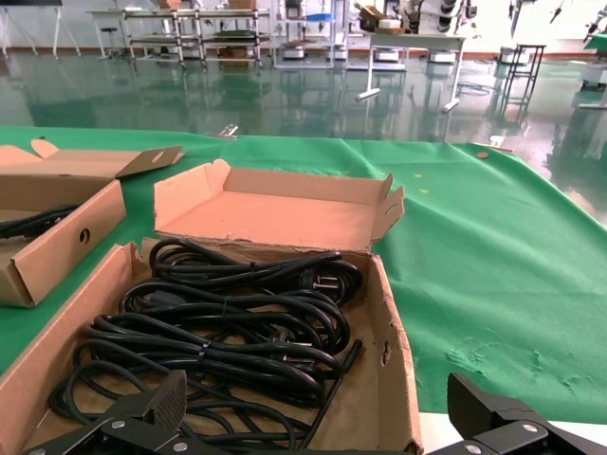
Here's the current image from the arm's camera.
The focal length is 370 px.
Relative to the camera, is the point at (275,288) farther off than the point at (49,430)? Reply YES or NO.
YES.
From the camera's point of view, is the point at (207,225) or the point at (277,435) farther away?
The point at (207,225).
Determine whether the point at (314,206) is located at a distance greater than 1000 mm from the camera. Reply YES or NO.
NO.
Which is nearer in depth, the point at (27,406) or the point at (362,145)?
The point at (27,406).
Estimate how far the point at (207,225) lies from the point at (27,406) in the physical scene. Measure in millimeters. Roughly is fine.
231 mm.
